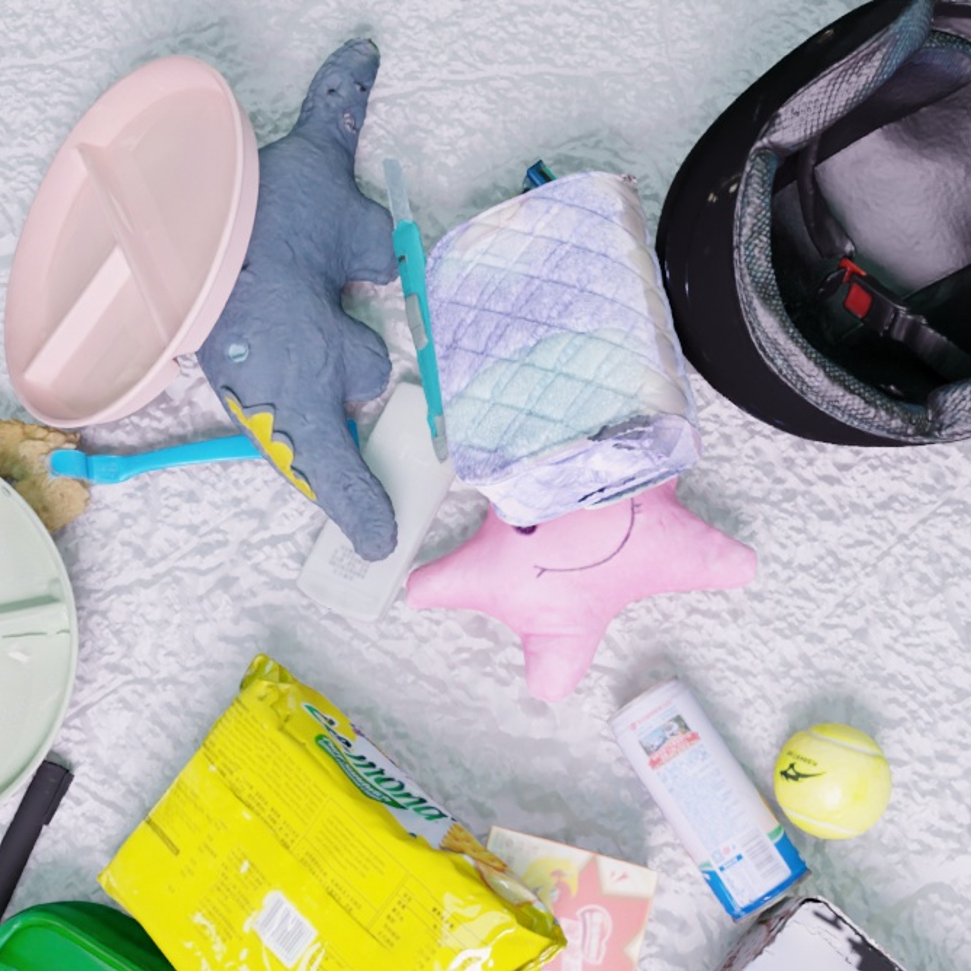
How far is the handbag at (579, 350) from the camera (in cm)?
75.6
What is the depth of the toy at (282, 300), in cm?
80.8
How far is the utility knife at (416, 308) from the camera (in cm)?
80.8
